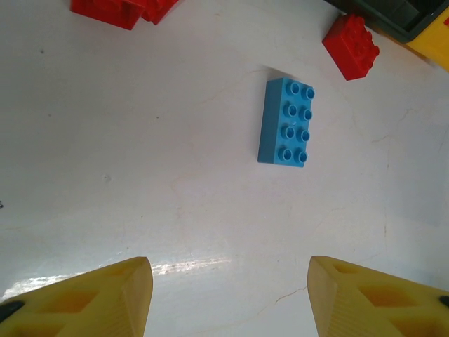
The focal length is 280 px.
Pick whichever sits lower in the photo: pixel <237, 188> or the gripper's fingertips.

The gripper's fingertips.

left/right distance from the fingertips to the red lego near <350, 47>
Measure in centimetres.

10.5 centimetres right.

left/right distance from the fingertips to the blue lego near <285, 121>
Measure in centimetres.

4.2 centimetres right.

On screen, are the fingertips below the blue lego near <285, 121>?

Yes.

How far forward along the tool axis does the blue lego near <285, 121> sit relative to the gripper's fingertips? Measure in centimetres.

12.8 centimetres.

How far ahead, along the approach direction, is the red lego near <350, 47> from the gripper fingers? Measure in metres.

0.187 metres.

